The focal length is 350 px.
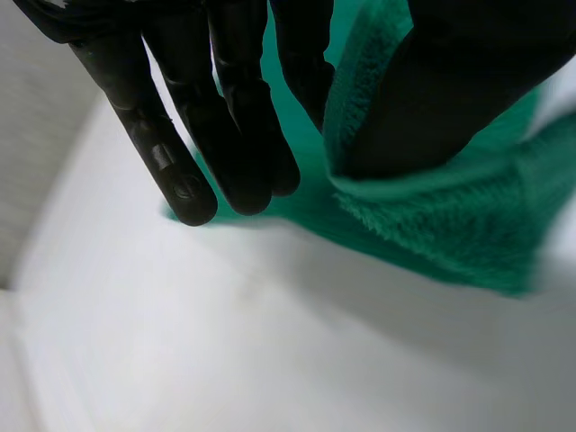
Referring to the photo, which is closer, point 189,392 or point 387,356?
point 387,356

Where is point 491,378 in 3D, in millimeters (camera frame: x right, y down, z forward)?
(107, 84, 185)

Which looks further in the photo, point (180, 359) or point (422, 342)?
point (180, 359)

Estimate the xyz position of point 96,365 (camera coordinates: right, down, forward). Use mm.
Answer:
(-194, 148, 353)

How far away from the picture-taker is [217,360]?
277 millimetres

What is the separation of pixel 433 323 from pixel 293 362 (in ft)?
0.323

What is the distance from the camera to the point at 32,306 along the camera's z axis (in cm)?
53.5

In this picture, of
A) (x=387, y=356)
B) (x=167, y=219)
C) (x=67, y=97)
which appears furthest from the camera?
(x=67, y=97)

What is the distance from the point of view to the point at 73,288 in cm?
45.1

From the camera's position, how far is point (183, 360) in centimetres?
29.2

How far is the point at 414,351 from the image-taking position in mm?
209

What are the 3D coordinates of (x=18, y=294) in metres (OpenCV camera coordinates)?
(-0.467, 0.131, 0.604)

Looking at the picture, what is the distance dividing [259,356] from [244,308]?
3.9 cm

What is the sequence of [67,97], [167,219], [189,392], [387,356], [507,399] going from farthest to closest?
[67,97]
[167,219]
[189,392]
[387,356]
[507,399]

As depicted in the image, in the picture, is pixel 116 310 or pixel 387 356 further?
pixel 116 310

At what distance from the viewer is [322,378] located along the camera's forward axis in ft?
0.758

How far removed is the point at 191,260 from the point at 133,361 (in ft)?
0.350

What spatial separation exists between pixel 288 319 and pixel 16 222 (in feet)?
2.010

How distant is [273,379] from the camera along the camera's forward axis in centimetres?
24.9

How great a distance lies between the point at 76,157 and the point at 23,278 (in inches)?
9.17

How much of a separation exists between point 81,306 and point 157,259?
0.153 meters

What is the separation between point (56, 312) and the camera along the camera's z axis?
1.513 ft

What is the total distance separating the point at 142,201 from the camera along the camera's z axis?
40.2 cm
